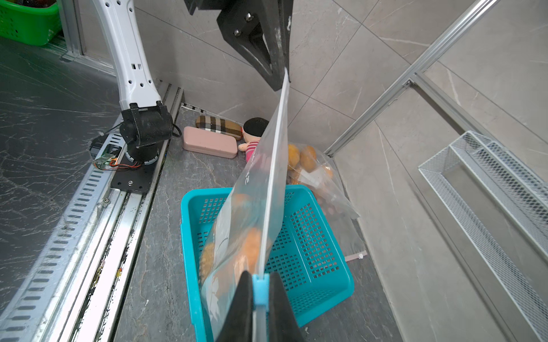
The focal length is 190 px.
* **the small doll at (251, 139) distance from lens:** 635 mm.
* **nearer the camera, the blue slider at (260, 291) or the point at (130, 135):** The blue slider at (260, 291).
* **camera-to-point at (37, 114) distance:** 415 mm.
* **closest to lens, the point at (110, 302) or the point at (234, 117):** The point at (110, 302).
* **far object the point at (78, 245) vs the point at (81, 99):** The point at (81, 99).
